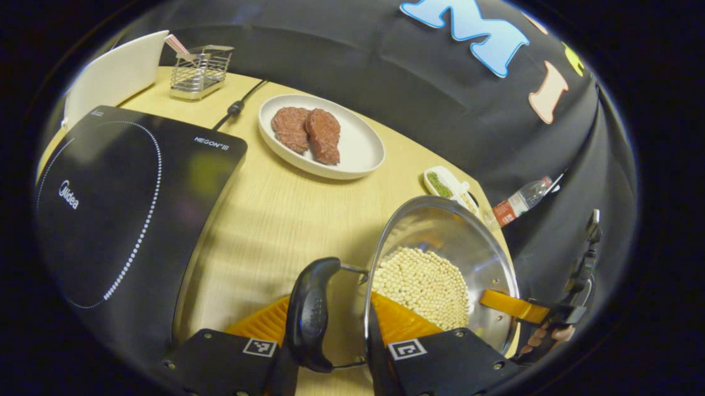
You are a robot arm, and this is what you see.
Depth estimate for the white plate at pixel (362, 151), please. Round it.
Approximately 0.34 m.
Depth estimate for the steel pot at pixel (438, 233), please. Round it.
Approximately 0.25 m.
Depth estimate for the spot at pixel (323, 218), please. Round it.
Approximately 0.22 m.
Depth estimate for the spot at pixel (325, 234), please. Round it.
Approximately 0.21 m.
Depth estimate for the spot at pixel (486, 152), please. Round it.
Approximately 0.61 m.
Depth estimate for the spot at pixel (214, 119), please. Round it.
Approximately 0.23 m.
